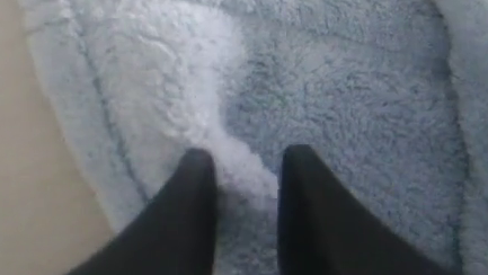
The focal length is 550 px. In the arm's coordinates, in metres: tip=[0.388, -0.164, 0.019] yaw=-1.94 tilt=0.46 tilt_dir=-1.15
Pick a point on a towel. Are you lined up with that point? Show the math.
Towel: pixel (454, 106)
Going straight down, the gripper lands at: (240, 200)
Gap right in the image ≈ 0.069 m
Gap up in the image ≈ 0.017 m
Image right, in the arm's axes = (cos(yaw), sin(yaw)) = (cos(-1.94), sin(-1.94)) = (-0.361, -0.933)
Image up, in the arm's axes = (-sin(yaw), cos(yaw)) = (0.933, -0.361)
Move = gap right · image right + gap up · image up = 0.069 · (-0.361, -0.933) + 0.017 · (0.933, -0.361) = (-0.009, -0.071) m
Target = tip + move = (0.388, -0.164) + (-0.009, -0.071) = (0.379, -0.235) m
Length of the move = √((-0.009)² + (-0.071)²) = 0.072 m
Lined up (within 0.02 m)? 0.072 ≥ 0.02, so no
